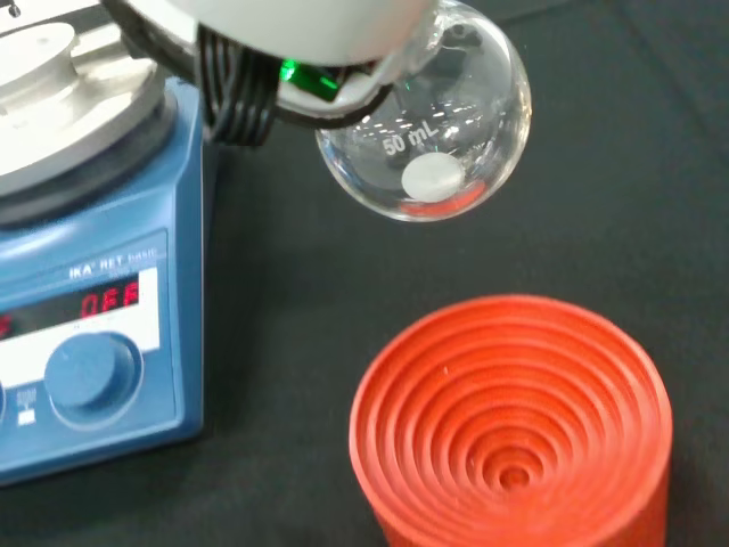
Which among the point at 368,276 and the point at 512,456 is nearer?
the point at 512,456

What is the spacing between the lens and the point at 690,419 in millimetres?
253

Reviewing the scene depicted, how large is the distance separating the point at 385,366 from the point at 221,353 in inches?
4.90

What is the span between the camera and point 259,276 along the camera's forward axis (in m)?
0.37

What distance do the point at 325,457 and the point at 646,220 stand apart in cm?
18.9

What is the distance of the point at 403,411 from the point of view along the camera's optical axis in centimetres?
23.5

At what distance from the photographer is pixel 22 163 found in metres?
0.34

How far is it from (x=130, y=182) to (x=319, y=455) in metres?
0.18

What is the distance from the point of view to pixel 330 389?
0.994 feet

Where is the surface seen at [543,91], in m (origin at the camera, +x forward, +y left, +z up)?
(0.445, -0.112, 0.117)

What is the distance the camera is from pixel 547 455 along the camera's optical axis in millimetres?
235

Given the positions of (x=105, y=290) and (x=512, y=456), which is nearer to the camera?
(x=512, y=456)

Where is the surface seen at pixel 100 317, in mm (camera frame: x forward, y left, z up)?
(309, 118, -19)

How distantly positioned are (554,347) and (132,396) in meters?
0.17

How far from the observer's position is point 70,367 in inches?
11.38

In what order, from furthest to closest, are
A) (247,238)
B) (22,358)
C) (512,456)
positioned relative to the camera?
(247,238) → (22,358) → (512,456)

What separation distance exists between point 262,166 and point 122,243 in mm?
152

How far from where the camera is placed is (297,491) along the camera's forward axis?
0.27 m

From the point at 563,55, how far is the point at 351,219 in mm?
201

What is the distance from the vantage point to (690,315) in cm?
28.8

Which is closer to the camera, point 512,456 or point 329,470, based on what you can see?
point 512,456

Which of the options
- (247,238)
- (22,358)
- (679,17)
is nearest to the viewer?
(22,358)

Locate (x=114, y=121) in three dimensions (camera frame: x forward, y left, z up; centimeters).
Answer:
(35.1, 12.7, 7.7)
